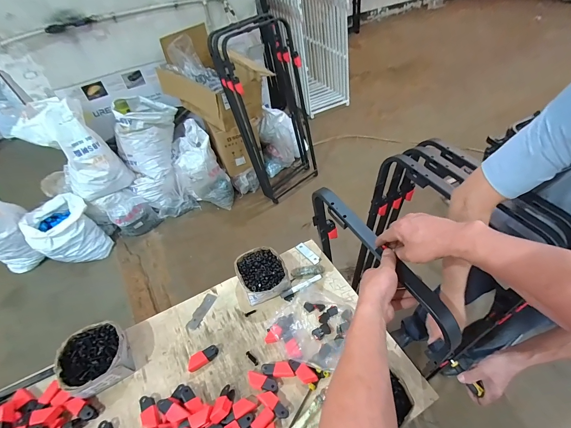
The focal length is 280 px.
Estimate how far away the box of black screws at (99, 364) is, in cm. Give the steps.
Endpoints: (56, 378), (127, 339)
Real span ≈ 21.3 cm
Apparent span = sqrt((127 - 56)^2 + (378 - 339)^2) = 81 px
Distance from the camera = focal length * real span / apparent span = 280 * 21.3 / 81 = 73.6 cm
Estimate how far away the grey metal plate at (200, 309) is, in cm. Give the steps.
Endpoints: (212, 293), (189, 329)
Real span ≈ 13.3 cm
Apparent span = sqrt((212 - 189)^2 + (329 - 293)^2) = 43 px
Distance from the camera = focal length * real span / apparent span = 280 * 13.3 / 43 = 86.6 cm
